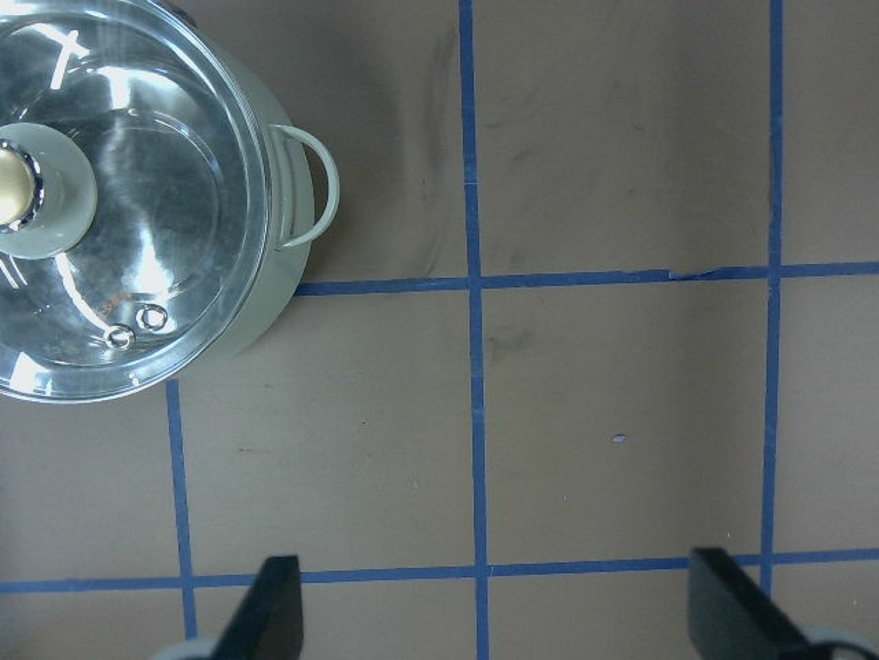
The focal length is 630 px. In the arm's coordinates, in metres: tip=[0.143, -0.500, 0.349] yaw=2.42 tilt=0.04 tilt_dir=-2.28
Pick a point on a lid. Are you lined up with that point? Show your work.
Lid: at (135, 175)
Where the gripper would land: (459, 377)
Offset right in the image ≈ -0.201 m
Offset up in the image ≈ 0.143 m
Image right, in the arm's axes = (cos(yaw), sin(yaw)) = (cos(2.42), sin(2.42)) = (-0.751, 0.661)
Image up, in the arm's axes = (-sin(yaw), cos(yaw)) = (-0.661, -0.751)
Move = offset right × image right + offset up × image up = -0.201 × (-0.751, 0.661) + 0.143 × (-0.661, -0.751) = (0.056, -0.240) m
Target = tip + move = (0.143, -0.500) + (0.056, -0.240) = (0.199, -0.740) m
Distance to move = √(0.056² + (-0.240)²) = 0.246 m
Lined up (within 0.02 m)? 0.246 ≥ 0.02, so no
